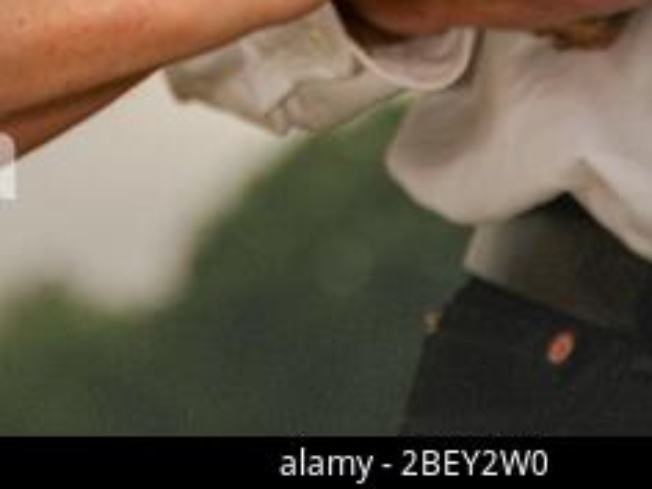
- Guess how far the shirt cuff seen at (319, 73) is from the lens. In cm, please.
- From where the picture was taken, the shirt cuff seen at (319, 73) is about 90.5 centimetres away.
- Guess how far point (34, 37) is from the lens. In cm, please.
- From where the picture was taken, point (34, 37) is about 76.1 centimetres away.
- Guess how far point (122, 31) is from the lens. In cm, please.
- From where the picture was taken, point (122, 31) is about 76.5 centimetres away.
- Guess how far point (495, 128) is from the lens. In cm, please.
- From where the picture was taken, point (495, 128) is about 87.9 centimetres away.
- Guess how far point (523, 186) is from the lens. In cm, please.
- From where the picture was taken, point (523, 186) is about 86.3 centimetres away.
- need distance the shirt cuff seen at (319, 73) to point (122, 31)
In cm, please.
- A straight line from the shirt cuff seen at (319, 73) to point (122, 31) would be 15.0 centimetres long.
